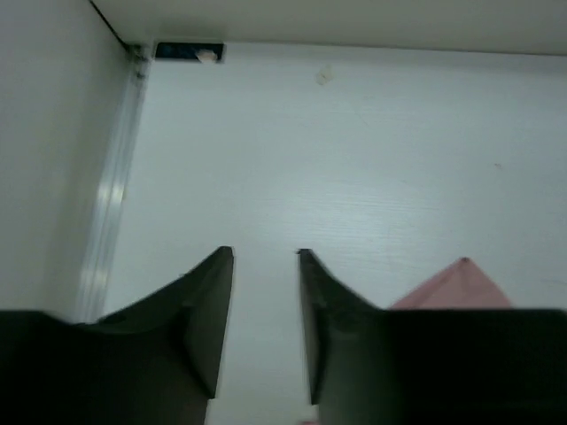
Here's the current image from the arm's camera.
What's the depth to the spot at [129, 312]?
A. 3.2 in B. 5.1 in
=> A. 3.2 in
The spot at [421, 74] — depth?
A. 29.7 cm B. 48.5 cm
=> B. 48.5 cm
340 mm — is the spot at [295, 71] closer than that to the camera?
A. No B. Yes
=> A. No
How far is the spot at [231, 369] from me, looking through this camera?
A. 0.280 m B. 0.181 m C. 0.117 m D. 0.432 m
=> D. 0.432 m
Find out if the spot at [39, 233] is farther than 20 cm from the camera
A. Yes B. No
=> A. Yes
